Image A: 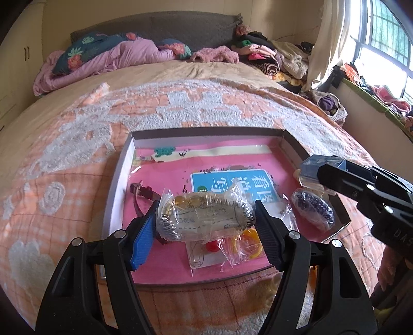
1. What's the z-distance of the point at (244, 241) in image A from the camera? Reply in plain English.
In camera coordinates, the point at (244, 241) in image A has a depth of 15.3 cm.
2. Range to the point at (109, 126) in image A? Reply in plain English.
Looking through the camera, the point at (109, 126) in image A is about 31.3 cm away.
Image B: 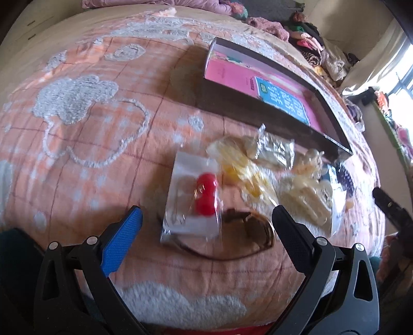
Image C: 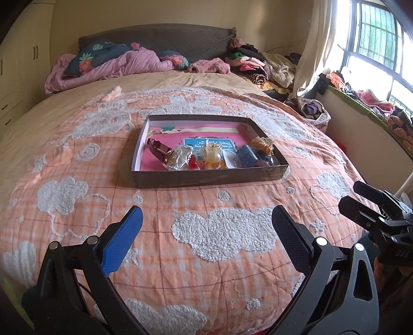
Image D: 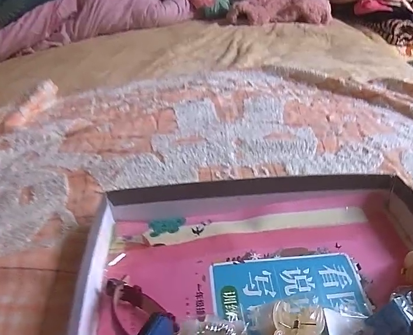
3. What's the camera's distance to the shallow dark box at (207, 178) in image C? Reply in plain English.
Measured from the camera, the shallow dark box at (207, 178) in image C is 27.2 cm away.
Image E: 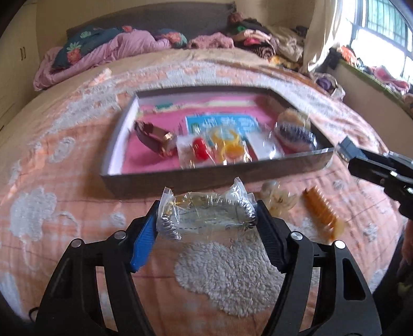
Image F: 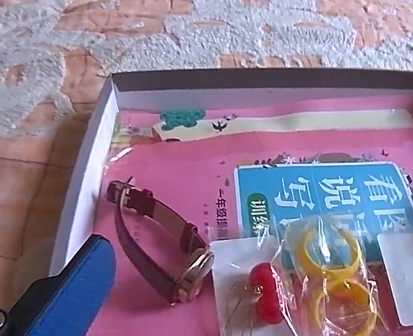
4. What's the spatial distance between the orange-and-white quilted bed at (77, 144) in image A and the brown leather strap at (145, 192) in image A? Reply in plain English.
distance from the orange-and-white quilted bed at (77, 144) in image A to the brown leather strap at (145, 192) in image A is roughly 22.9 cm
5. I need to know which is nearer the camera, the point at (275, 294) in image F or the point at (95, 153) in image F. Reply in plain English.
Between the point at (275, 294) in image F and the point at (95, 153) in image F, the one that comes first in depth is the point at (275, 294) in image F.
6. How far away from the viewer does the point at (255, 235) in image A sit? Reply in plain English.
Relative to the camera, the point at (255, 235) in image A sits at a depth of 15.6 cm.
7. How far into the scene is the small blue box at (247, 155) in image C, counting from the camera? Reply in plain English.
The small blue box at (247, 155) in image C appears at a camera distance of 31.2 cm.
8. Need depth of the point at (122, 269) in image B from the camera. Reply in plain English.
The depth at the point at (122, 269) in image B is 9.1 cm.
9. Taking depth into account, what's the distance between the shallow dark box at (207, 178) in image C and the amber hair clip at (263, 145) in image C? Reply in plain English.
The straight-line distance between the shallow dark box at (207, 178) in image C and the amber hair clip at (263, 145) in image C is 15.5 cm.
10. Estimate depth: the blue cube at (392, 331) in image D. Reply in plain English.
The range from the camera to the blue cube at (392, 331) in image D is 19.2 cm.
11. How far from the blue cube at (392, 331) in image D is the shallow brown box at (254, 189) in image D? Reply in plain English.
Measured in 3D, the distance from the shallow brown box at (254, 189) in image D to the blue cube at (392, 331) in image D is 19.0 cm.
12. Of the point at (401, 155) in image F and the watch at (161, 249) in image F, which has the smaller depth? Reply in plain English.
Looking at the point at (401, 155) in image F and the watch at (161, 249) in image F, what sits nearer the lens is the watch at (161, 249) in image F.
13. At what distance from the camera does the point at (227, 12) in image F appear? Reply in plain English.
Along the camera's viewing axis, the point at (227, 12) in image F is 46.0 cm out.
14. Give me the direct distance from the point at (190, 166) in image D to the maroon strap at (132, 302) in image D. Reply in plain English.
A string stretched from the point at (190, 166) in image D to the maroon strap at (132, 302) in image D would measure 20.7 cm.
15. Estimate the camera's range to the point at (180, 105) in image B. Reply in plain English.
The picture puts the point at (180, 105) in image B at a depth of 17.1 cm.
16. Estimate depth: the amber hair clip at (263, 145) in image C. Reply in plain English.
The range from the camera to the amber hair clip at (263, 145) in image C is 33.5 cm.
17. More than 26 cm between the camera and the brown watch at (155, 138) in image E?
no
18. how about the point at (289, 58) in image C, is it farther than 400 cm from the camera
no
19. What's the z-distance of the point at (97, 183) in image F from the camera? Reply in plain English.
The distance between the lens and the point at (97, 183) in image F is 26.1 cm.
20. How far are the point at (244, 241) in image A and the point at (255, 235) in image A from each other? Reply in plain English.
The point at (244, 241) in image A and the point at (255, 235) in image A are 1.4 cm apart.
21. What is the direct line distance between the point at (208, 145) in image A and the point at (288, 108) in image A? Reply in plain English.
The point at (208, 145) in image A and the point at (288, 108) in image A sit about 40.7 cm from each other.
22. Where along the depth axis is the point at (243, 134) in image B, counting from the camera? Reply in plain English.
The depth at the point at (243, 134) in image B is 18.1 cm.
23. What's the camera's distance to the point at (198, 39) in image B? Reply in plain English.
The point at (198, 39) in image B appears at a camera distance of 30.2 cm.
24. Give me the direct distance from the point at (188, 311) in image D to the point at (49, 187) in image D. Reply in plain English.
In the real scene, the point at (188, 311) in image D and the point at (49, 187) in image D are separated by 25.7 cm, point to point.
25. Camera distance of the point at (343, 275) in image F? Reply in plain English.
The depth at the point at (343, 275) in image F is 19.6 cm.
